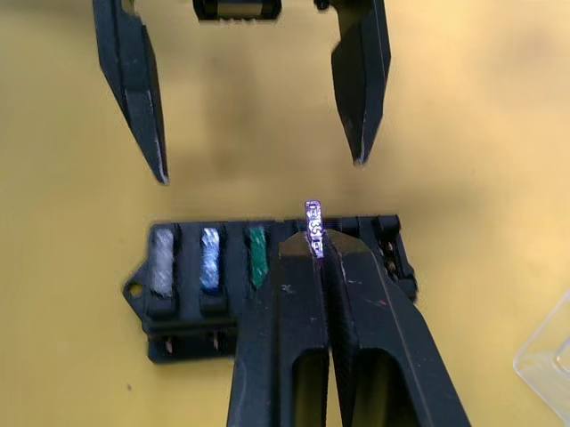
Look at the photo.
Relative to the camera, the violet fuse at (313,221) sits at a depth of 0.098 m.
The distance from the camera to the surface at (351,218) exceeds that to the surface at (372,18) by 0.021 m.
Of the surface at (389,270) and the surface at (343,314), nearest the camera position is the surface at (343,314).
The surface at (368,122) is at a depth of 0.125 m.
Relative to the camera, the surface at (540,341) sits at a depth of 0.141 m.
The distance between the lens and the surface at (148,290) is 0.124 m.
